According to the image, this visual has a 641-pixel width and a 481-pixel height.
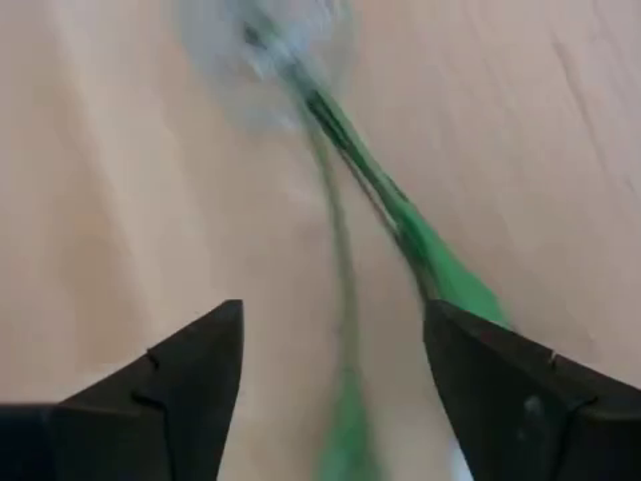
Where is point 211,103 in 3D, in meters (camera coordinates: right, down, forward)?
(-0.057, -0.072, 0.222)

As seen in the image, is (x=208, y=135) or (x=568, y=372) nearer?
(x=568, y=372)

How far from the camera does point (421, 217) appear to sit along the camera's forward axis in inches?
8.28

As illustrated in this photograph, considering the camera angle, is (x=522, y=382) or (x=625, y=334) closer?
(x=522, y=382)

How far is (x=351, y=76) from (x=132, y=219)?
0.137m

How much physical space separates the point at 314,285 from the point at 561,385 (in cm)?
15.5

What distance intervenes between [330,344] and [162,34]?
0.186m

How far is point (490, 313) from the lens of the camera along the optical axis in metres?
0.206

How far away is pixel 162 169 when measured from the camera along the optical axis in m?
0.224

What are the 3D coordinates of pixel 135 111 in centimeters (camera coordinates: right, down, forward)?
(-10.1, -7.0, 22.6)

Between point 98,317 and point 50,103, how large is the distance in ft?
0.406

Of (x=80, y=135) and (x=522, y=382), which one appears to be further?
(x=80, y=135)

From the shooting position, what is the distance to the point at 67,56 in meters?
0.231

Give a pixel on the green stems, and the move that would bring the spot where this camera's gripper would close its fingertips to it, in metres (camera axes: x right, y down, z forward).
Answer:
(375, 189), offset (0.024, -0.044, 0.103)

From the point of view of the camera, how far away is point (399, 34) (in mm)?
212

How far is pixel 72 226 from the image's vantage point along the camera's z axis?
229 mm

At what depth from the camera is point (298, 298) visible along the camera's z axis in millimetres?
216

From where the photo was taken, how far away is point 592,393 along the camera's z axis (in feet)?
0.207
